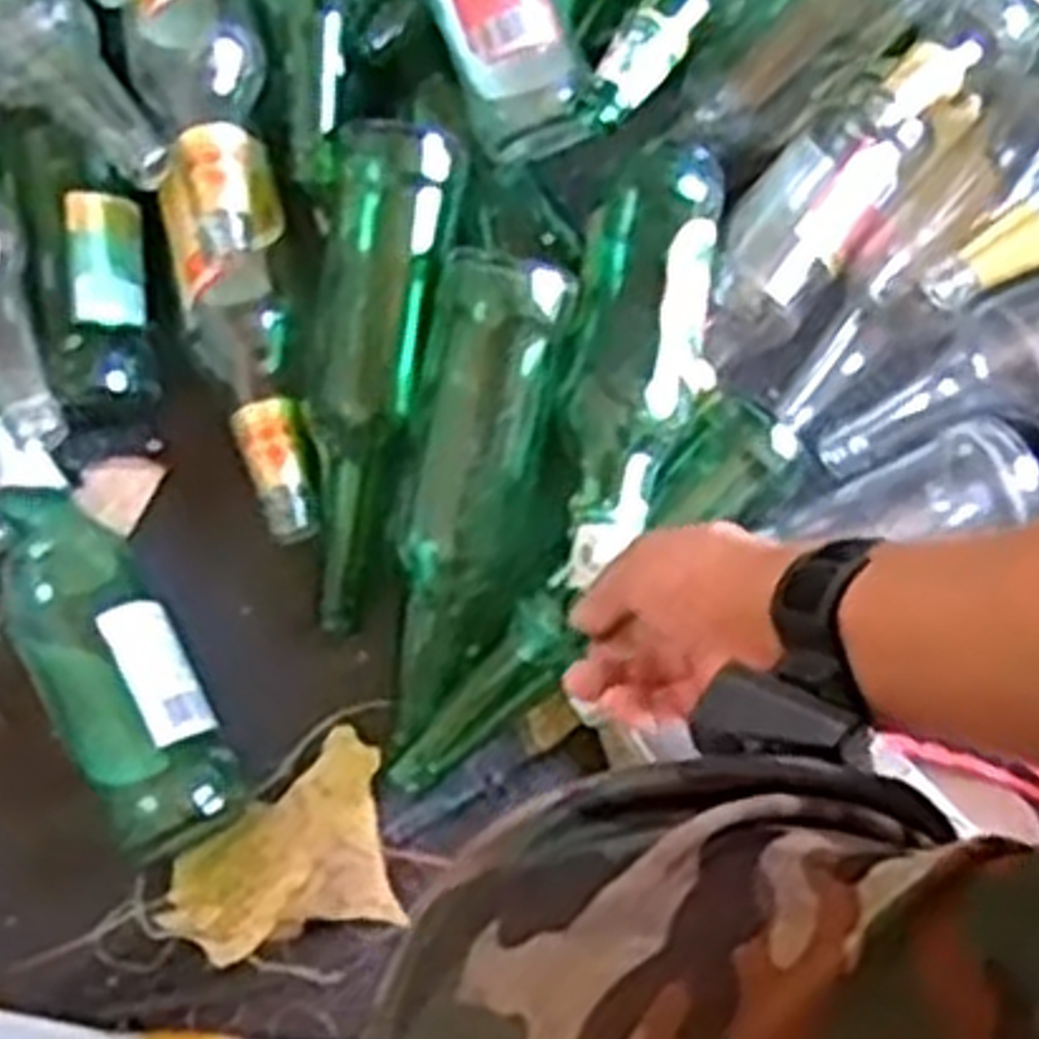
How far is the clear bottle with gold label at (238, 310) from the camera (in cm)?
84.6
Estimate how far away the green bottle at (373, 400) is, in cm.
84.4
